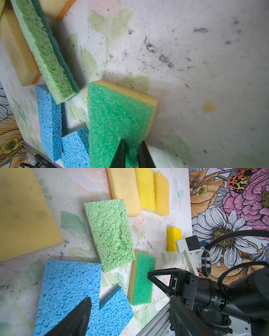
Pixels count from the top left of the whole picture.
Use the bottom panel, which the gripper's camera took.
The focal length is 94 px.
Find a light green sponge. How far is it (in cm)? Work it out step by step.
Position in the image: (111, 233)
Endpoints: (92, 238), (129, 227)
Apparent span = sqrt((129 - 92)^2 + (238 - 227)^2) = 39 px
Actual span ≈ 7.0 cm
Distance = focal length * actual span / apparent span = 94 * 7.0 / 39 = 16.9 cm
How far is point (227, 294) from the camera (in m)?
0.179
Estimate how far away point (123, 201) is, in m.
0.176
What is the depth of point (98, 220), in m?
0.159
